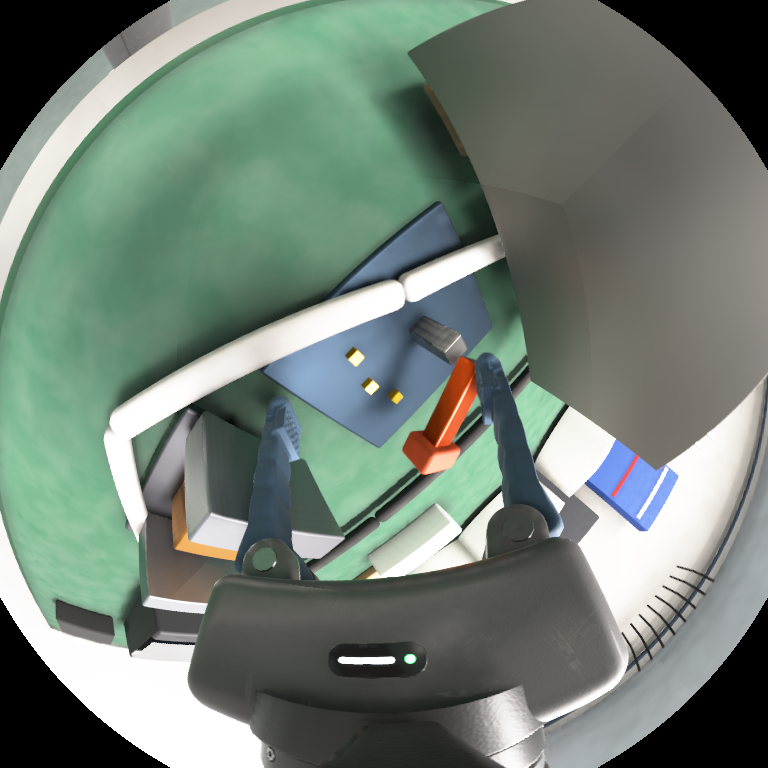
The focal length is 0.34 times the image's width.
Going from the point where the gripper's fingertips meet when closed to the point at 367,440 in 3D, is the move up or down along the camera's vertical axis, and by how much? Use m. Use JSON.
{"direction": "down", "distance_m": 0.050}

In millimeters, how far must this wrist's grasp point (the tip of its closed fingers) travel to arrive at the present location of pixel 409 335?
70

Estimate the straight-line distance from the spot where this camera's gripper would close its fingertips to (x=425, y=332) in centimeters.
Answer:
6.5

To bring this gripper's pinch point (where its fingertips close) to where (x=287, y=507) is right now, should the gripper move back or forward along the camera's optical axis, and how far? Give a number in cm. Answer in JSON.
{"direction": "back", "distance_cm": 6.8}

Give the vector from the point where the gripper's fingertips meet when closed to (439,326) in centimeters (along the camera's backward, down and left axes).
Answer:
(-2.4, -5.2, -4.4)

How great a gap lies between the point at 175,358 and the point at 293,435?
9.6 centimetres

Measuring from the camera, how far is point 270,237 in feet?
0.441

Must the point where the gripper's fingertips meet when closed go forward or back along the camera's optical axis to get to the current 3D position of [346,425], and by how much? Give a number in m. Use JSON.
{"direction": "forward", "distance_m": 0.060}

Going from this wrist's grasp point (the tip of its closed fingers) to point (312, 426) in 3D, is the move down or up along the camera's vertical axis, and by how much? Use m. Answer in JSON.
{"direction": "down", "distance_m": 0.031}

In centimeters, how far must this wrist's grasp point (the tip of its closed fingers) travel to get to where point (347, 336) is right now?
5.2

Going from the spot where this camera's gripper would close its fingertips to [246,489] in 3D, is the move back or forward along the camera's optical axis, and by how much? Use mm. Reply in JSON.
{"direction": "back", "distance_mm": 54}

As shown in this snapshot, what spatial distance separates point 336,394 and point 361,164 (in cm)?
17.6

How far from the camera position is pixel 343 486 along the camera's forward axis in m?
0.295

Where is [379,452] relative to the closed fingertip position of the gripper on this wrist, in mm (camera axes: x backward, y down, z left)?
(-120, 72, 5)

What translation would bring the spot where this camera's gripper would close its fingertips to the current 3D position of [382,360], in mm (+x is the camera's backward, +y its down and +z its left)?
(-44, -27, 1)

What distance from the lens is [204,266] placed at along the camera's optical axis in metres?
0.121

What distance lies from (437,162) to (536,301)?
5.38 inches

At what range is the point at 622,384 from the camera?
145 millimetres

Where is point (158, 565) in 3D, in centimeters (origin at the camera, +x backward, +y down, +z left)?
(-11.7, 14.1, 17.5)

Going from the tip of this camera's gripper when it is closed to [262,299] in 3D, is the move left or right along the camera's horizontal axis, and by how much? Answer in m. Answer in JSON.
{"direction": "left", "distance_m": 0.078}
